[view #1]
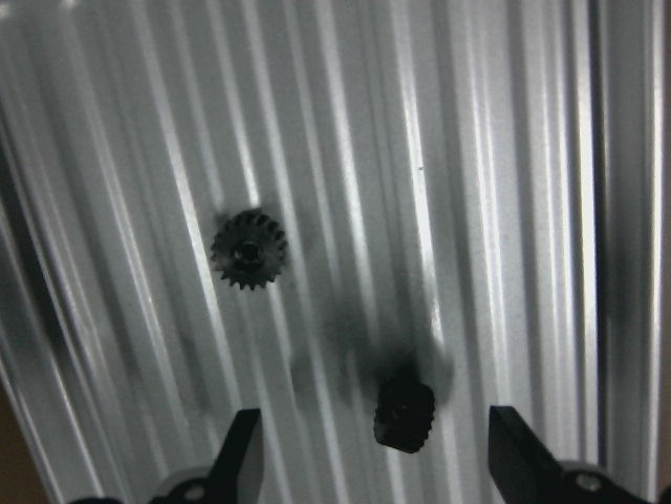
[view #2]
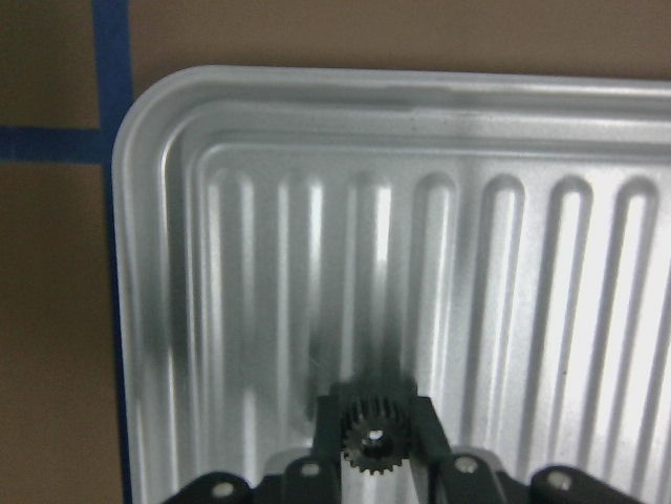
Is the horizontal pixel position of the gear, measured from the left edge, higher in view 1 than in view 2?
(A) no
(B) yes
(A)
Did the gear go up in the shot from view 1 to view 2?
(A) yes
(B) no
(B)
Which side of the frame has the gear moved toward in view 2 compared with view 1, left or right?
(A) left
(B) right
(B)
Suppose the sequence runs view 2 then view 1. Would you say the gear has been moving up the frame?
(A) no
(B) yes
(B)
